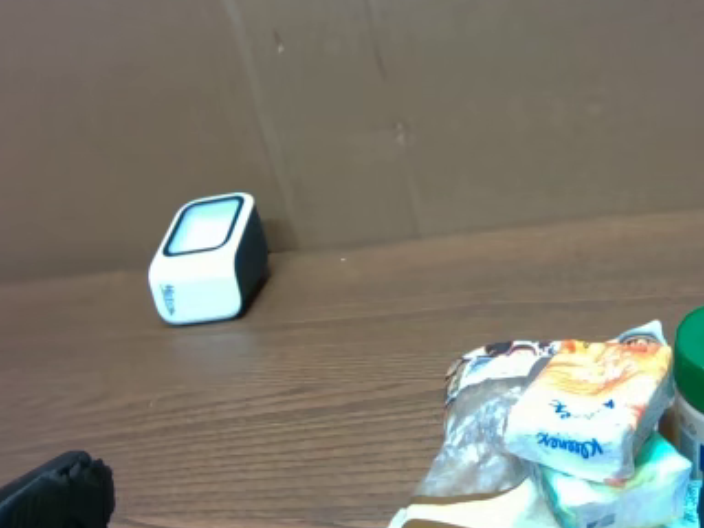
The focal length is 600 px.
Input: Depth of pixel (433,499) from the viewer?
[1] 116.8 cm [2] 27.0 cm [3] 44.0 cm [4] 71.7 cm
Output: 2
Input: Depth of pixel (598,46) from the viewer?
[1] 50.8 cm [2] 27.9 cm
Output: 1
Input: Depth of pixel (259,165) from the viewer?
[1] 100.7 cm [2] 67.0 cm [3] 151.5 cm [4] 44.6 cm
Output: 2
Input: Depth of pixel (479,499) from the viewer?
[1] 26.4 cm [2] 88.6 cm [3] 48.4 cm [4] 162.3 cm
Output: 1
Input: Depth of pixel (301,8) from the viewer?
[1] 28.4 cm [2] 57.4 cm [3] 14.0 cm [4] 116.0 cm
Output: 2
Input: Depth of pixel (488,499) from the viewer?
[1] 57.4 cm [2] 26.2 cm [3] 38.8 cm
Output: 2
